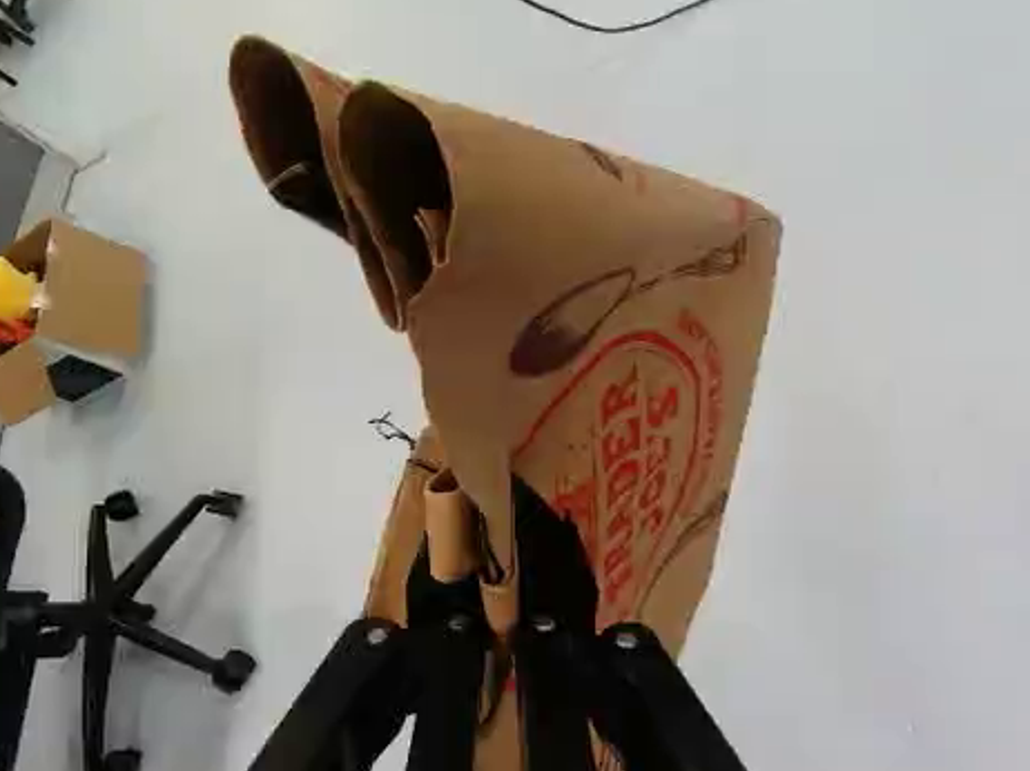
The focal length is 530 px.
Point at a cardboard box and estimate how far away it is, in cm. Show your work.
Location: (85, 344)
Endpoints: (39, 411), (91, 236)
Size in the image = √((91 - 39)² + (411 - 236)²) = 183 px
Actual size ≈ 55.0 cm
Distance = focal length × actual size / size in the image = 530 × 55.0 / 183 = 159.3 cm
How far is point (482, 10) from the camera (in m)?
1.61
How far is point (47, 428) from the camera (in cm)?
177.1
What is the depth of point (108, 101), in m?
2.49
